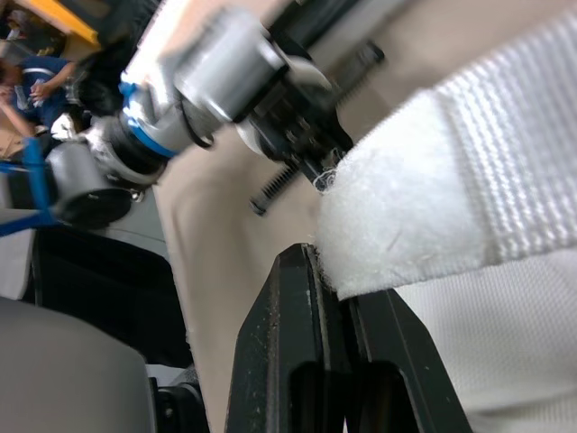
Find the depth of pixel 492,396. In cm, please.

about 15.2cm

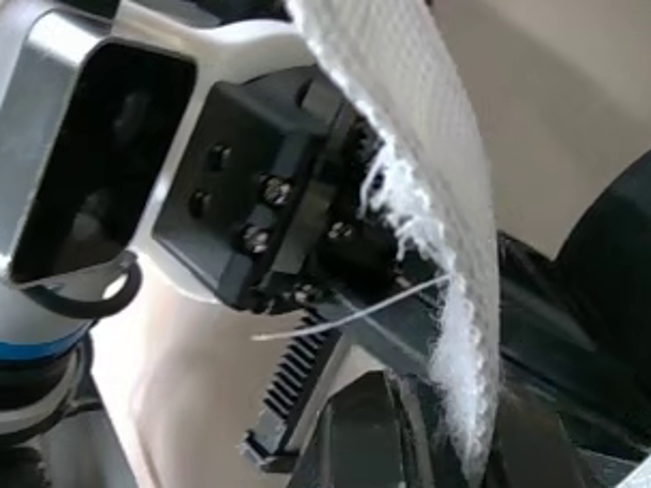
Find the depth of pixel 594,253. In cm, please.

about 15.3cm

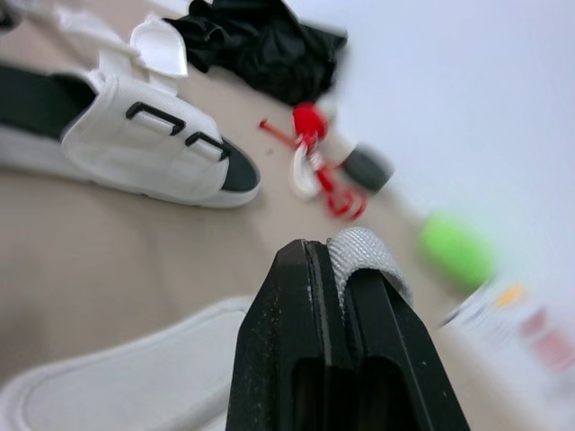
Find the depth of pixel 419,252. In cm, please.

about 47.1cm

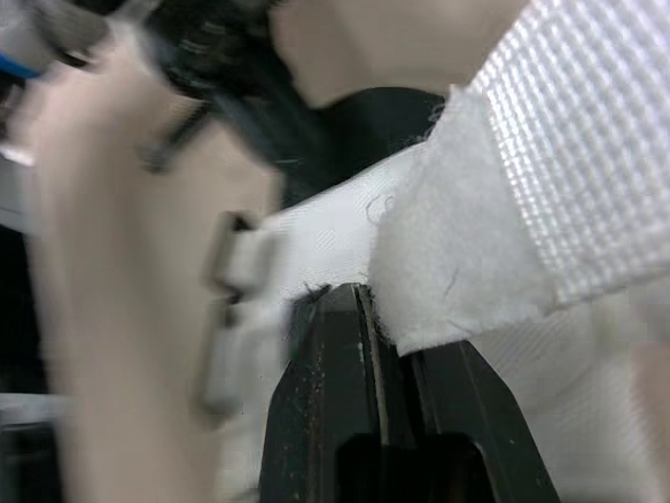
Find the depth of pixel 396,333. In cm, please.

about 6.9cm

